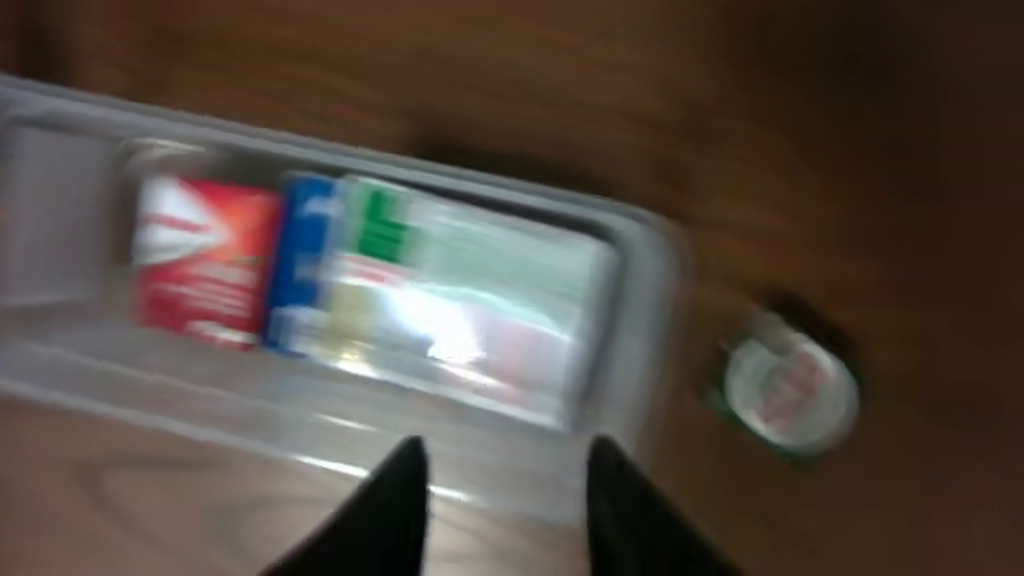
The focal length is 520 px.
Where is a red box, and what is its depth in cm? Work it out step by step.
Position in the image: (208, 221)
Edge pixels: (189, 333), (215, 183)
Apparent size = √((215 − 189)² + (333 − 183)²) = 152 px
True size ≈ 8.2 cm
Depth = focal length × true size / apparent size = 520 × 8.2 / 152 = 28.1 cm
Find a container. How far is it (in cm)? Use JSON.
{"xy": [264, 402], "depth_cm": 30.3}
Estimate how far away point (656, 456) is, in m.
0.309
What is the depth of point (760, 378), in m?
0.269
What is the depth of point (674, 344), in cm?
29.9
